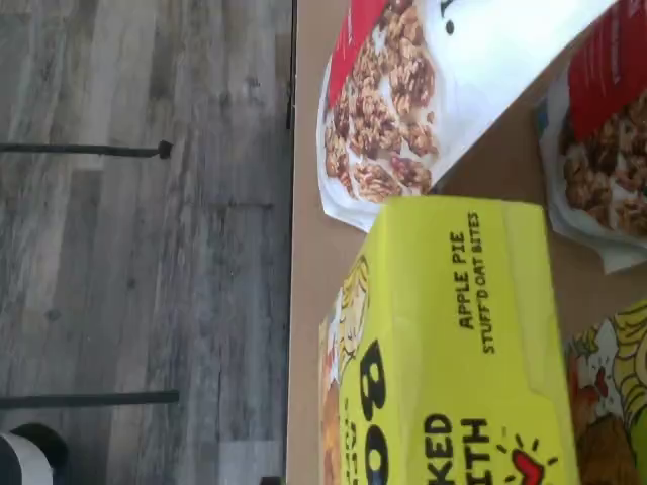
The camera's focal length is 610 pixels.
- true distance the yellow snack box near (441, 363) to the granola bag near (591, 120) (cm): 20.8
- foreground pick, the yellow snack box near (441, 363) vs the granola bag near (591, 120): yellow snack box
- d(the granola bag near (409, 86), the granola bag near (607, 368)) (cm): 13.9
